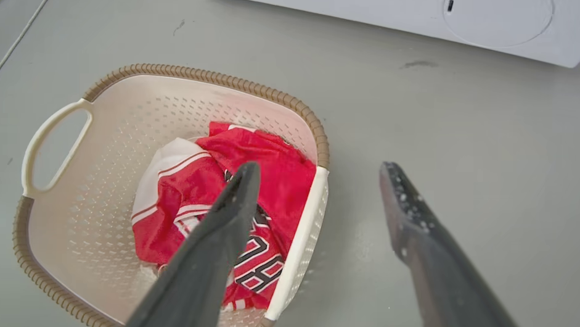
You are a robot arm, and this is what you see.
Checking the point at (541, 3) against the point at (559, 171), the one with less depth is the point at (541, 3).
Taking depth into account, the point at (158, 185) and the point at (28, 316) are 28.5 cm apart.
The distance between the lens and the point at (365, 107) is 43.1 cm.
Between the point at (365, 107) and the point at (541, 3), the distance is 22.8 cm.
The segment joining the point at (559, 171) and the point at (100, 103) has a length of 56.4 cm.
